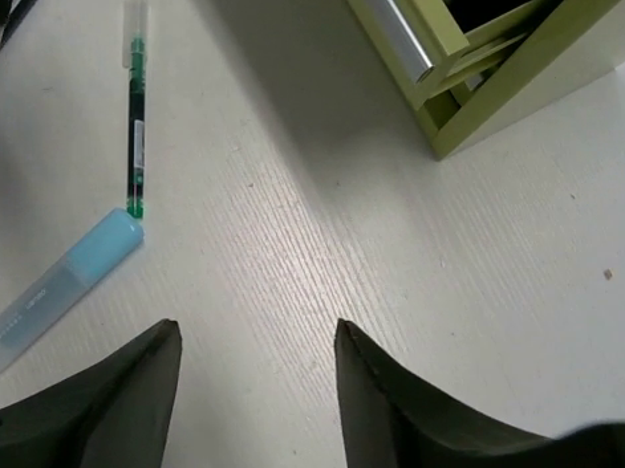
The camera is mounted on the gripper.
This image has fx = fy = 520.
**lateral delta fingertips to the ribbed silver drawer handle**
right by 5.7 cm

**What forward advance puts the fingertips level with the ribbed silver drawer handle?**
10.9 cm

